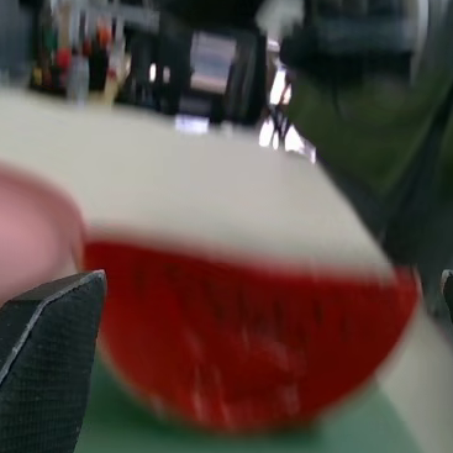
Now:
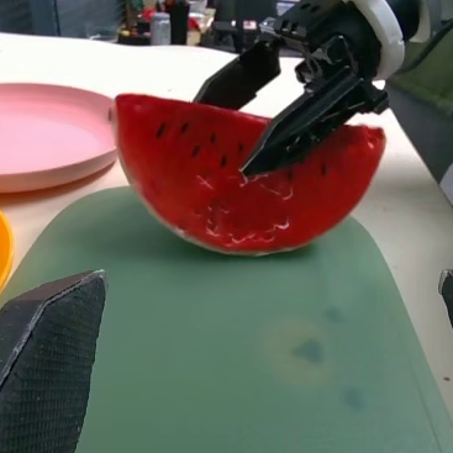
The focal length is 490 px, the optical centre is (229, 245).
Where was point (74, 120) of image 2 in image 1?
out of view
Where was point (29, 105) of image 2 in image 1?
out of view
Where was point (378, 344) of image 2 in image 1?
out of view
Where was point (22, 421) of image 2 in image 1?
on the gripper
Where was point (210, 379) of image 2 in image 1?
out of view
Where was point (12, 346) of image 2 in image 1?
on the gripper
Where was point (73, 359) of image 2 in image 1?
on the gripper
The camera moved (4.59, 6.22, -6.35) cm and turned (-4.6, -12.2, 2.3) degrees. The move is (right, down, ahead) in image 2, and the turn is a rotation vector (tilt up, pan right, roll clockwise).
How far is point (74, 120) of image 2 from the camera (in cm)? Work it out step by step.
Same point in image 1: out of view, so can't triangulate
Estimated depth: about 44.6 cm
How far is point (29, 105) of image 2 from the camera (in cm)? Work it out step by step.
Same point in image 1: out of view, so can't triangulate
Estimated depth: about 46.3 cm
